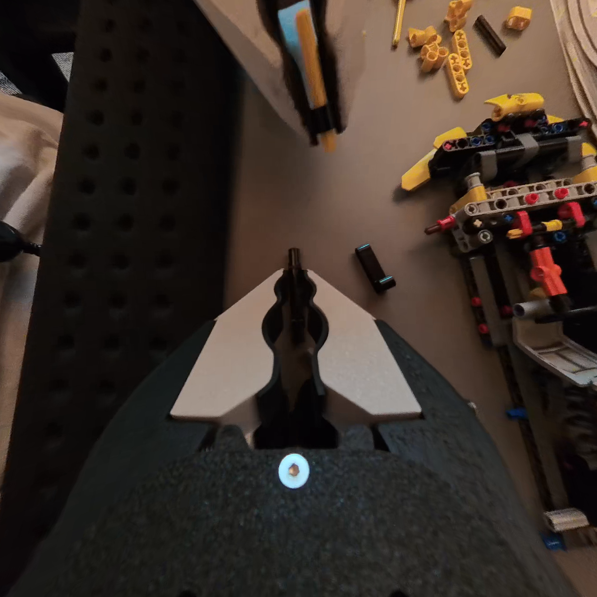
How far into the scene is the partly built car chassis located at x=523, y=219, counting from the camera? Use cm. Leave out the unit. Answer: 13.1
Does the small black connector located at x=374, y=270 fall at a range of less than 24 cm from the camera? Write 1 for yes and 0 for no. Answer: 1
How far is it from the point at x=271, y=186 over to the partly built car chassis located at x=523, y=219? Use cm. Leave out the unit. Answer: 14.3
I want to know how far the point at x=160, y=24 is from the camera. Use cm. Leave out the unit. Answer: 15.4
How far is the point at x=246, y=273 from me, looking through this camera? Use cm. Leave out the unit. Answer: 15.5
What's the camera's distance to the point at x=74, y=219? Use cm. Leave out the unit. Answer: 13.7
